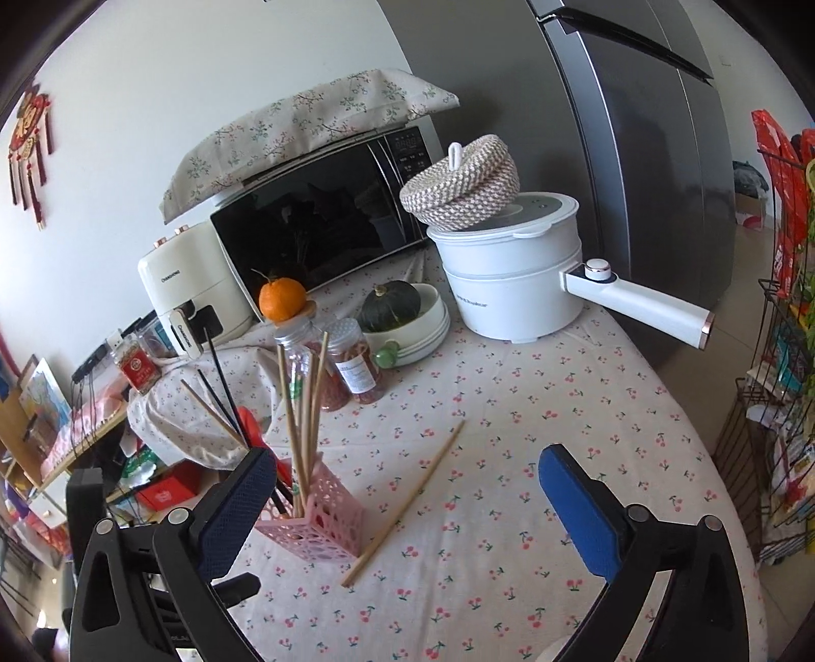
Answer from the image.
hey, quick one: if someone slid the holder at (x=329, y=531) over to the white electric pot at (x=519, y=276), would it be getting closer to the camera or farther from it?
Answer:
farther
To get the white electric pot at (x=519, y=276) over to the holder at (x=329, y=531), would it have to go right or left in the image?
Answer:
left
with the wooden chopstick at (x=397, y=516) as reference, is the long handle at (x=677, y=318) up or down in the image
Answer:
up
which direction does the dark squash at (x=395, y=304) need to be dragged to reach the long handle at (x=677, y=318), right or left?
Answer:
right
